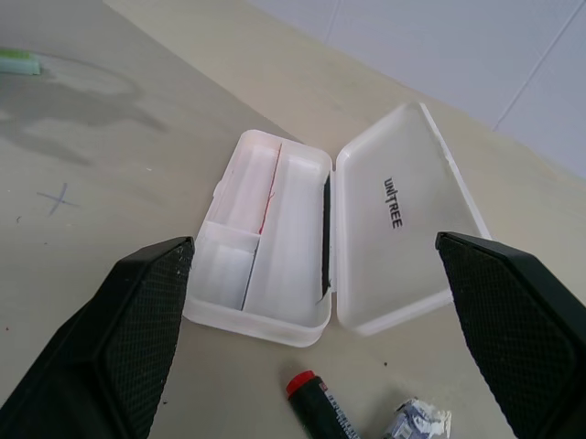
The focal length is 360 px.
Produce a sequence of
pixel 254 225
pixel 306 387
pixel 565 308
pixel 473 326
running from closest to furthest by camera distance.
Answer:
pixel 565 308
pixel 473 326
pixel 306 387
pixel 254 225

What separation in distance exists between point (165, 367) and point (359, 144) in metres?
0.278

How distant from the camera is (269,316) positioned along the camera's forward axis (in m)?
0.218

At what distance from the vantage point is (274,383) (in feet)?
0.626

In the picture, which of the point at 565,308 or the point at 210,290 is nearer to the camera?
the point at 565,308

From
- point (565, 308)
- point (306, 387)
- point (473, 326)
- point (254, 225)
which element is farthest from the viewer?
point (254, 225)

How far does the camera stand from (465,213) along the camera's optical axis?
7.33 inches

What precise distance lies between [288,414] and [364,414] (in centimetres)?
4.1

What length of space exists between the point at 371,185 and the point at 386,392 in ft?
0.470

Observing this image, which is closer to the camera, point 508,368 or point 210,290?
point 508,368

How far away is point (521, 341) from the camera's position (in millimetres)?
66

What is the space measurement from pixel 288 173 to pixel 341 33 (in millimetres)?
395

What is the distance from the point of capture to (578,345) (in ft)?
0.182

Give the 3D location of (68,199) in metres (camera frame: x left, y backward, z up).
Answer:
(0.147, -0.240, 0.012)

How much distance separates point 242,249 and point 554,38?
21.66 inches

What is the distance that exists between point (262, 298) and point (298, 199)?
0.103 metres

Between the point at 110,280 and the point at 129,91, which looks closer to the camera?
the point at 110,280

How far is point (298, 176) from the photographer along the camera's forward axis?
31.9 cm

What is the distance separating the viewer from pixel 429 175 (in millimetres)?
227

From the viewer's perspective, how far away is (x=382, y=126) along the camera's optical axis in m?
0.307

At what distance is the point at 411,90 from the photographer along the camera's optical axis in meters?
0.608

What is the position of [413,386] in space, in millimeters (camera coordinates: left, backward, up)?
(-72, -205, -97)

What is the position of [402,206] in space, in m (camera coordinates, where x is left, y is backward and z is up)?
(-0.074, -0.231, 0.007)
